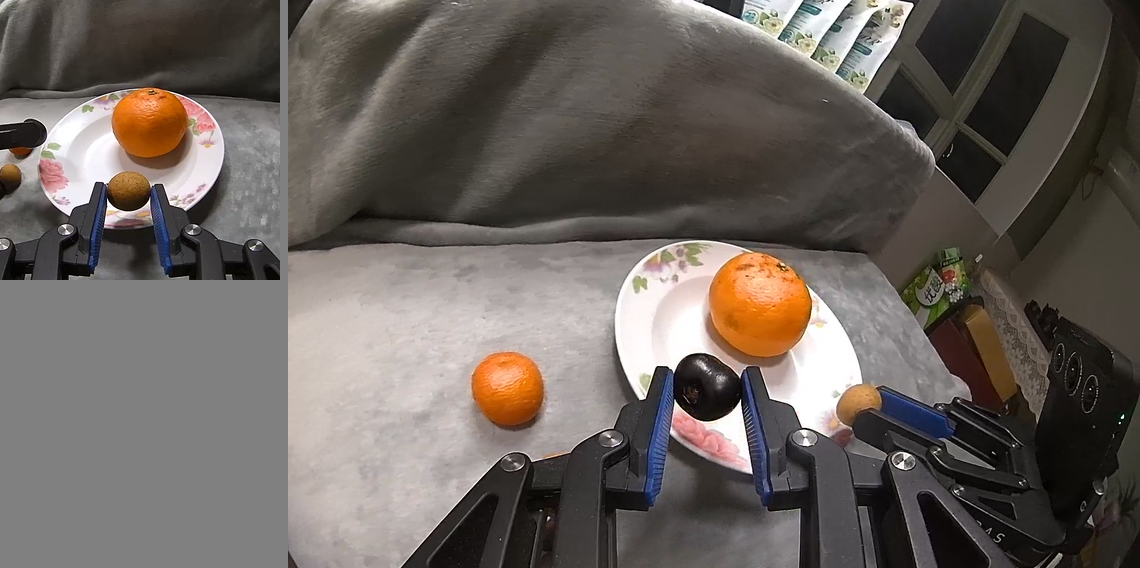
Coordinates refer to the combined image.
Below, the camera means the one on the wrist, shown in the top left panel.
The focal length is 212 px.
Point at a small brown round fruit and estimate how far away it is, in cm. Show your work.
Location: (128, 195)
Opposite edges: (129, 171), (129, 211)
Size in pixels = 211 − 171 = 40 px
True size ≈ 2.3 cm
Distance = focal length × true size ÷ size in pixels = 212 × 2.3 ÷ 40 = 12.2 cm
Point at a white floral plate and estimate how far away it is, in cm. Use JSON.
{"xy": [77, 153], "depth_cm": 22.5}
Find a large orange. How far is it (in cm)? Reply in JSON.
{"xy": [149, 127], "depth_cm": 17.7}
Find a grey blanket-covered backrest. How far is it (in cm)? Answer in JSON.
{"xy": [159, 33], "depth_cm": 24.6}
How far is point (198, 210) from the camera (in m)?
0.162
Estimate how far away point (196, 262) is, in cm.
6.1
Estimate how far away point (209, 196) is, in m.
0.169
